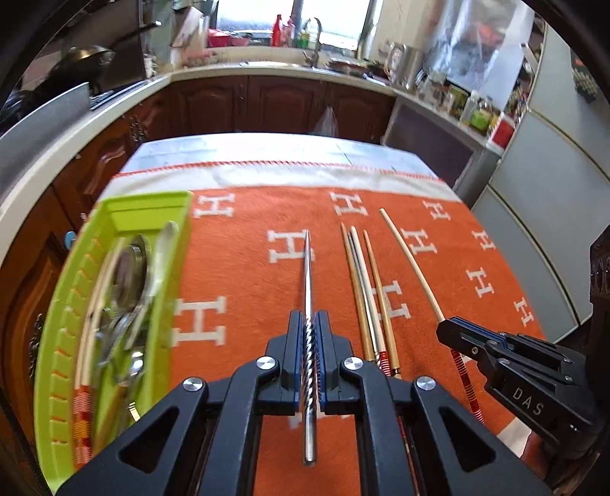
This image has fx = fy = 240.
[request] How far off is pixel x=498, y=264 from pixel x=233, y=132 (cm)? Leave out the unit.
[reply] 104.5
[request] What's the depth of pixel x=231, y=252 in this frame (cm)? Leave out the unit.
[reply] 21.8
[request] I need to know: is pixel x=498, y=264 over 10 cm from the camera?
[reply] Yes
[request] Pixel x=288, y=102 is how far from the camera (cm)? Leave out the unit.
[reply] 85.8
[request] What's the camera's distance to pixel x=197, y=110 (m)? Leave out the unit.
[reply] 0.782
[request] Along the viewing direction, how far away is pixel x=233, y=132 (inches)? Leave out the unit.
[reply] 35.6
